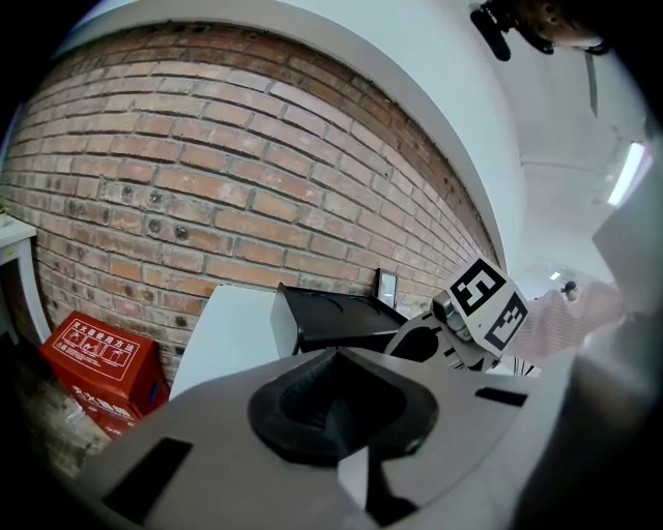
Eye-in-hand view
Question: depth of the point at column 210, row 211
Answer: The distance between the lens and the point at column 210, row 211 is 287 millimeters.

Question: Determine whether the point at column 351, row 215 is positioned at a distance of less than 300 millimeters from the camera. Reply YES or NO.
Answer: NO.

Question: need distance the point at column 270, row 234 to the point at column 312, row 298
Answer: The distance of the point at column 270, row 234 from the point at column 312, row 298 is about 193 millimeters.

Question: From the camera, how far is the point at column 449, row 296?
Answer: The z-distance from the camera to the point at column 449, row 296 is 158 millimeters.

